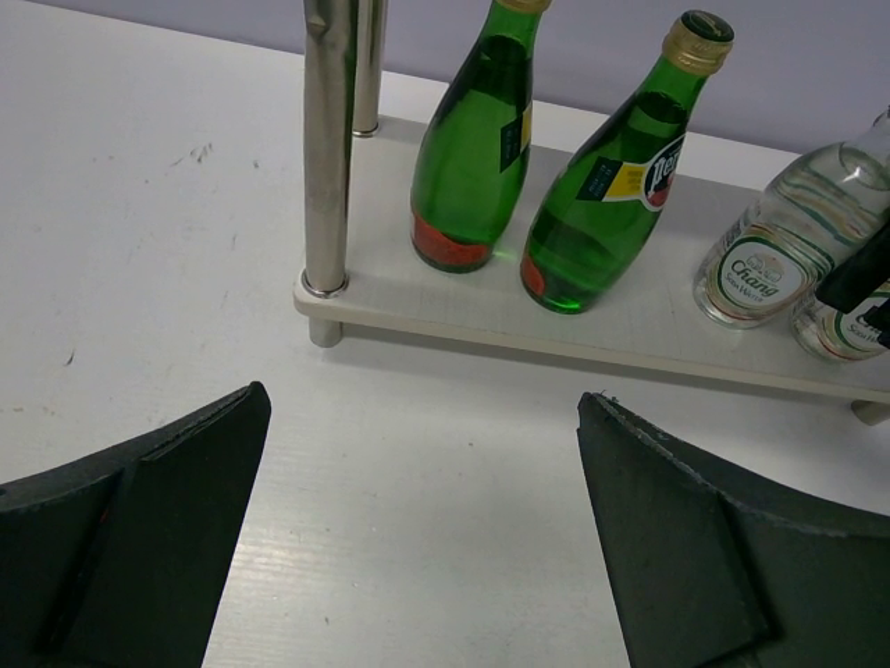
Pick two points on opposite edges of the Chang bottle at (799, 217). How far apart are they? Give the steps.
Physical size: about 6.2 cm
Endpoints: (770, 183), (839, 265)
Size in pixels = sqrt((839 - 770)^2 + (265 - 183)^2) = 107 px
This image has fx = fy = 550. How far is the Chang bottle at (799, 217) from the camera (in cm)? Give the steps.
Distance = focal length * physical size / size in pixels = 550 * 6.2 / 107 = 31.9 cm
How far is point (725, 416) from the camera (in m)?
0.43
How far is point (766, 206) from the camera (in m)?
0.33
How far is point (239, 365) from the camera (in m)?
0.38
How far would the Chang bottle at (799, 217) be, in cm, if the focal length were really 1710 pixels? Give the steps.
Distance = focal length * physical size / size in pixels = 1710 * 6.2 / 107 = 99.1 cm
